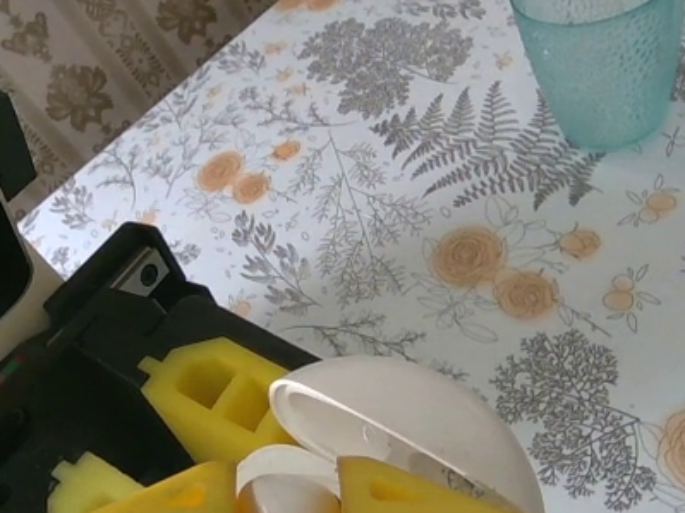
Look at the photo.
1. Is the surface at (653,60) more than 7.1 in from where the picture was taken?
yes
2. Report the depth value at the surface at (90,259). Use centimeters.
16.5 cm
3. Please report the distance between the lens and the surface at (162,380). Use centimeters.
13.6 cm
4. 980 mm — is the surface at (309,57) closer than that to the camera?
yes
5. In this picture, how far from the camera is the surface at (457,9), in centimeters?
51.6 cm
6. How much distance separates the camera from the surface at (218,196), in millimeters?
489 mm
